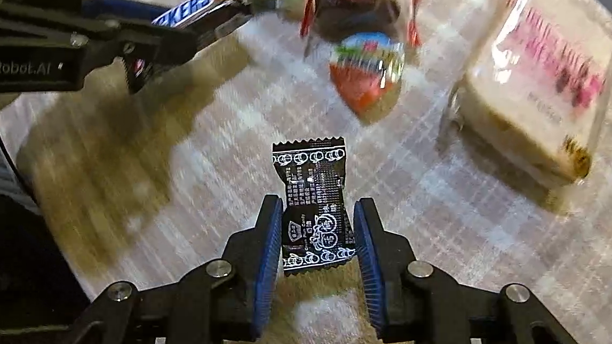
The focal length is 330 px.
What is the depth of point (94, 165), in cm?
18.2
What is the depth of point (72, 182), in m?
0.18
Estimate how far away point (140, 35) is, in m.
0.13
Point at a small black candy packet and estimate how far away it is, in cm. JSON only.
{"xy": [315, 208], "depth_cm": 11.5}
